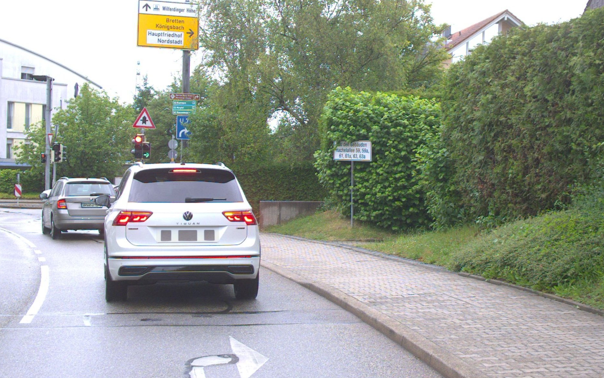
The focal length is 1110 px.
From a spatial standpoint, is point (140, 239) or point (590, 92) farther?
point (590, 92)

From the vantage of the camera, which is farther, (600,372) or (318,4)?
(318,4)

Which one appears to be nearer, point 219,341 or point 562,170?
point 219,341

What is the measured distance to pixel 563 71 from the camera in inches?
613

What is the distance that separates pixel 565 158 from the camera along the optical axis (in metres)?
15.7

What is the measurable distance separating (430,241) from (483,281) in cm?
544

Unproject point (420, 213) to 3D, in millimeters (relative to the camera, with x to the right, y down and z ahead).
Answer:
(2556, 516, 23912)

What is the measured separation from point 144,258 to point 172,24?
2368 cm

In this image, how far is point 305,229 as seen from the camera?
2606cm

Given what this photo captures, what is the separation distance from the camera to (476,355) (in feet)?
29.3

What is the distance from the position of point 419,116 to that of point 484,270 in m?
9.44

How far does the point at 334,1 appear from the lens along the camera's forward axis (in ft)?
111

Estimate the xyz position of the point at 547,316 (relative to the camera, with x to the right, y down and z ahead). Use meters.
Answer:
(2.46, 1.26, 11.07)

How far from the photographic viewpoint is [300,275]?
54.8 feet

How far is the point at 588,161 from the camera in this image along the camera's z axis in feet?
49.3

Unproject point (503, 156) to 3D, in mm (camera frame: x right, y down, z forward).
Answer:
(3305, -531, 18161)

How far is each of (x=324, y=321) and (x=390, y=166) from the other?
12.6m

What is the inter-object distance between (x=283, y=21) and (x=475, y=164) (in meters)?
14.9

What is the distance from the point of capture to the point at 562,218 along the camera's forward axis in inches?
593

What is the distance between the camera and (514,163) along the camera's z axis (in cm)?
1744

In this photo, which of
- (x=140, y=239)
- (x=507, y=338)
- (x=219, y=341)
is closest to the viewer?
(x=507, y=338)

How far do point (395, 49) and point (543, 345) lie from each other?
21931mm

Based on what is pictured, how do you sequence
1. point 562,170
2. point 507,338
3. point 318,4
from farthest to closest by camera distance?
point 318,4
point 562,170
point 507,338
